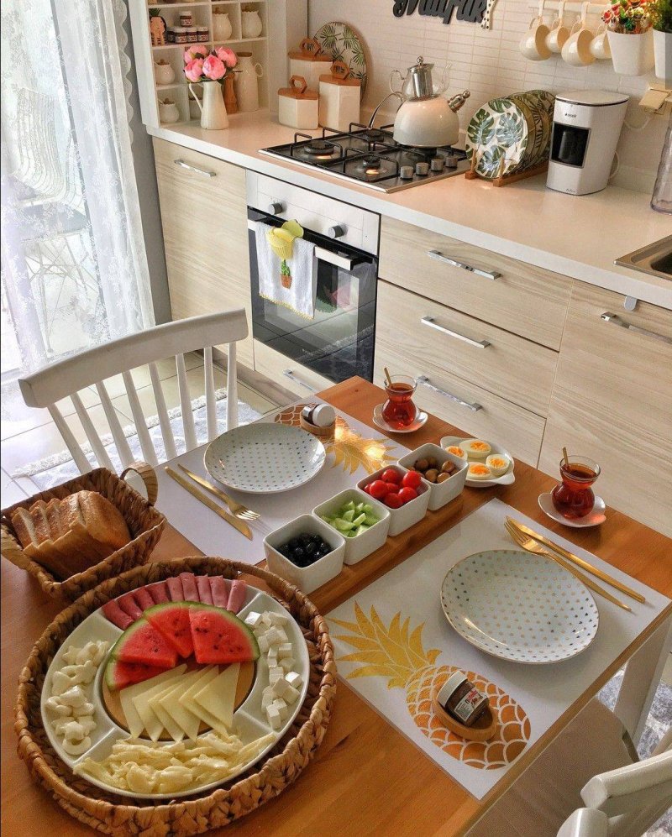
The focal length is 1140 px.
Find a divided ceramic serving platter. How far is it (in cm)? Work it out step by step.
Pixel: (242, 714)
Opposite edges: (43, 719), (307, 678)
Size in pixels = √((307 - 43)² + (719 - 678)²) = 267 px
Real size ≈ 30.5 cm
Depth = focal length × real size / size in pixels = 1140 × 30.5 / 267 = 130.2 cm
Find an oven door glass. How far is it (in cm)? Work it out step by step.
Pixel: (332, 316)
Opposite edges: (276, 219), (345, 379)
Size in pixels = √((345 - 276)² + (379 - 219)²) = 174 px
Real size ≈ 42.5 cm
Depth = focal length × real size / size in pixels = 1140 × 42.5 / 174 = 278.4 cm
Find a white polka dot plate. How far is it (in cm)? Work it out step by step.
Pixel: (518, 606)
Opposite edges: (443, 583), (595, 630)
Size in pixels = √((595 - 443)² + (630 - 583)²) = 159 px
Real size ≈ 20.7 cm
Depth = focal length × real size / size in pixels = 1140 × 20.7 / 159 = 148.4 cm
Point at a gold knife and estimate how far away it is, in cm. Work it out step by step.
Pixel: (580, 562)
Opposite edges: (506, 519), (644, 601)
Size in pixels = √((644 - 506)² + (601 - 519)²) = 161 px
Real size ≈ 21.6 cm
Depth = focal length × real size / size in pixels = 1140 × 21.6 / 161 = 152.9 cm
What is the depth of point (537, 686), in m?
1.382
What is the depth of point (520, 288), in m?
2.253
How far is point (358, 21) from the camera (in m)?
3.040
